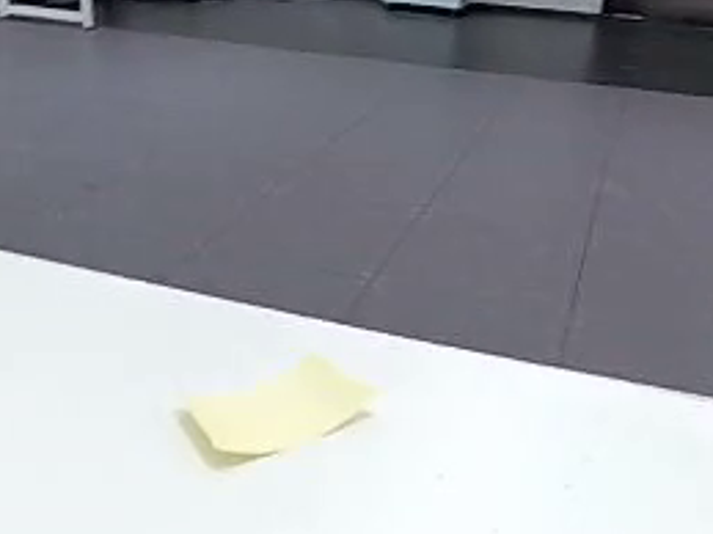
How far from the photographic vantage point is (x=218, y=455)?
1.281 feet

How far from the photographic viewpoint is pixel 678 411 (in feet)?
1.409

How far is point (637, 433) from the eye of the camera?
41.0 cm

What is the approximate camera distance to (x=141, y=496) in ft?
1.192

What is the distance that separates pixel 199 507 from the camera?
0.357 meters

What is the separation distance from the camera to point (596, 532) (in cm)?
34.7

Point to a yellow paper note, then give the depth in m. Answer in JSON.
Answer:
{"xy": [282, 411], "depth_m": 0.419}

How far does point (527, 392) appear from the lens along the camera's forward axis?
0.443 m
